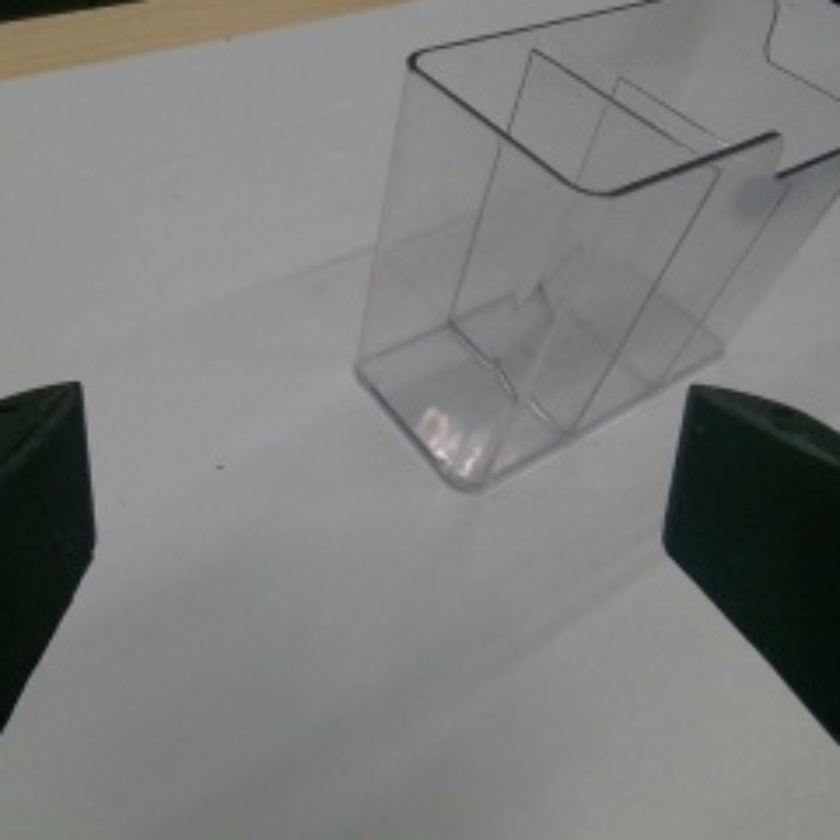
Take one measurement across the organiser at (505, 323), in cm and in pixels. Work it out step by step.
True size ≈ 14.5 cm
Opposite edges: (364, 322), (794, 73)
Apparent size = √((794 - 364)² + (322 - 73)²) = 497 px
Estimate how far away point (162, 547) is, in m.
0.201
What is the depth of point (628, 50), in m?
0.212
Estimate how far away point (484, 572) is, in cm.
20.6
